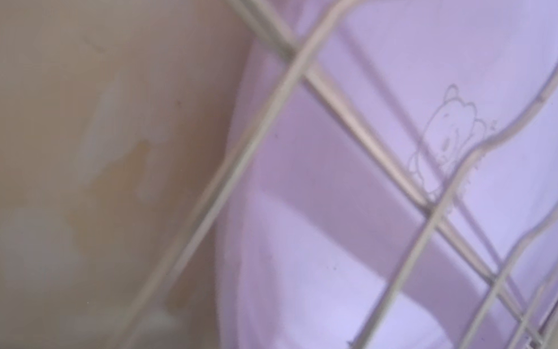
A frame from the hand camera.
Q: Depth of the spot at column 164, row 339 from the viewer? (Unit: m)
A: 0.092 metres
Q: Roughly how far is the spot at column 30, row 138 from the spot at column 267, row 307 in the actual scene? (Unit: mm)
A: 72 millimetres
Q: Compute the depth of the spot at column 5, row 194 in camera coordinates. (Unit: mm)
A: 60 millimetres
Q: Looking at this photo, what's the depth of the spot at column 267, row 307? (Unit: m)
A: 0.107 metres
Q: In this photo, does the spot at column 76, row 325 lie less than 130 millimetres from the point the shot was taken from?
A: yes
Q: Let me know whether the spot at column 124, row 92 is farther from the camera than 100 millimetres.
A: no
